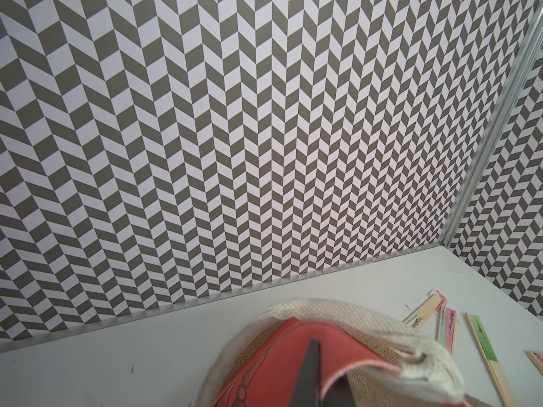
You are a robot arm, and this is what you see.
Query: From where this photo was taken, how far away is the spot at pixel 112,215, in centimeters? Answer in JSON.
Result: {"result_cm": 42.0}
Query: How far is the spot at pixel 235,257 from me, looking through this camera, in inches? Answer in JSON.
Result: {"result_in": 20.5}
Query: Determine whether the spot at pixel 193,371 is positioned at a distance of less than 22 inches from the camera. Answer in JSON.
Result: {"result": true}
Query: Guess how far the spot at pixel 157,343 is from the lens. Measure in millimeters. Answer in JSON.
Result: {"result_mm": 454}
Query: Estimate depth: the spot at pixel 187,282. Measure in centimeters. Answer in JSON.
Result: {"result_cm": 51.6}
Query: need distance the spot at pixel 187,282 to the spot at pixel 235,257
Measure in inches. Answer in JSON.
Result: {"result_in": 4.3}
